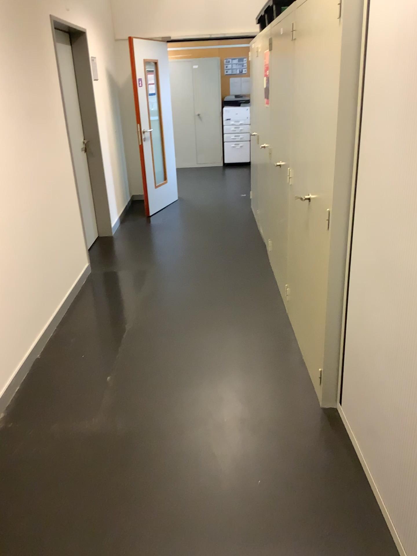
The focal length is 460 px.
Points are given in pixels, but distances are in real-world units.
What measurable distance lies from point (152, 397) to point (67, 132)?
257 centimetres

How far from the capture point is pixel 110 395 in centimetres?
246

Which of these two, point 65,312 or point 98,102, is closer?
point 65,312

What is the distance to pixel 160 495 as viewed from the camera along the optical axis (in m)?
1.84

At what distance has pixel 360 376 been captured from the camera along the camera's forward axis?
1851 millimetres

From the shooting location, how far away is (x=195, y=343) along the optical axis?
2920 mm

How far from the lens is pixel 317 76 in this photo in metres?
2.05

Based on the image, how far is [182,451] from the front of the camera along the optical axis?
2.06 m

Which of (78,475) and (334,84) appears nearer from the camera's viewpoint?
(334,84)

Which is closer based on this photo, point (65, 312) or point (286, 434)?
point (286, 434)

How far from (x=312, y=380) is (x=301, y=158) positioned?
46.9 inches

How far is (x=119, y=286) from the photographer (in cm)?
379

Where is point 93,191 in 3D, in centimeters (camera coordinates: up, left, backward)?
(83, 117, -472)

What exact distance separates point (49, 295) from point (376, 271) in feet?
7.17

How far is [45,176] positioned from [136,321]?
116 cm

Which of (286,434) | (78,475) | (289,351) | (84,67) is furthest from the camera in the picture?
(84,67)

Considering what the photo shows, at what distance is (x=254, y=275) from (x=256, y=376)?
146 centimetres

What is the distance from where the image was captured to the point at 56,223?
3256mm

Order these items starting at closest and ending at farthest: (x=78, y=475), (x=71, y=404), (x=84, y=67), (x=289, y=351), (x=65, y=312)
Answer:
1. (x=78, y=475)
2. (x=71, y=404)
3. (x=289, y=351)
4. (x=65, y=312)
5. (x=84, y=67)

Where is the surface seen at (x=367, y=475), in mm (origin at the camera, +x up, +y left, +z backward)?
(-804, -630, -1824)

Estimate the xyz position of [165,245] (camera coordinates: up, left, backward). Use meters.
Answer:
(0.27, 0.44, -4.77)

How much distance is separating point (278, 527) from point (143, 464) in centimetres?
62

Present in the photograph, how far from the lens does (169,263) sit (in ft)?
14.0
